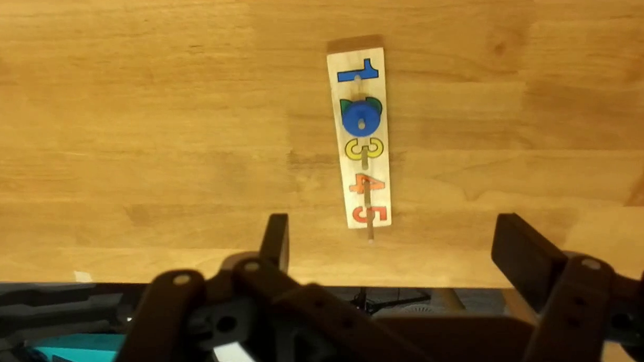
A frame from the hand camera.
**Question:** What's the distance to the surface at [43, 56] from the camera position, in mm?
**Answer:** 386 mm

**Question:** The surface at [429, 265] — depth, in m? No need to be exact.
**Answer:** 0.52 m

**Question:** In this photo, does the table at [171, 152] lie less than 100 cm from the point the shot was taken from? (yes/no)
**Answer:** yes

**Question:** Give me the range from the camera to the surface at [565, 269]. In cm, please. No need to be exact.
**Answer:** 12 cm

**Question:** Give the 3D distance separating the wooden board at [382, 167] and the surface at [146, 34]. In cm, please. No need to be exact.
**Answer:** 27 cm

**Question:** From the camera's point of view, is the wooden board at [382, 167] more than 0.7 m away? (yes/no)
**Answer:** no

